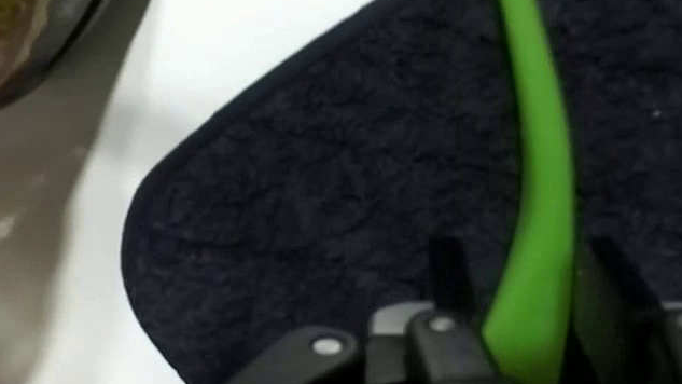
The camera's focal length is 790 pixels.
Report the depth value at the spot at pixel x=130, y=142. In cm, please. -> 21.0cm from the camera.
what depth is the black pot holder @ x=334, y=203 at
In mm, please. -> Approximately 198mm.
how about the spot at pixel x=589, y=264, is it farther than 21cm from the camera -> no
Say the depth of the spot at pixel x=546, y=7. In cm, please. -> 17.9cm.
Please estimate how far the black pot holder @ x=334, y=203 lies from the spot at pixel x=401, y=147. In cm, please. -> It comes to 2.2cm.
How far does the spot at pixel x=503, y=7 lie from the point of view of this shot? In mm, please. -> 175mm or so.
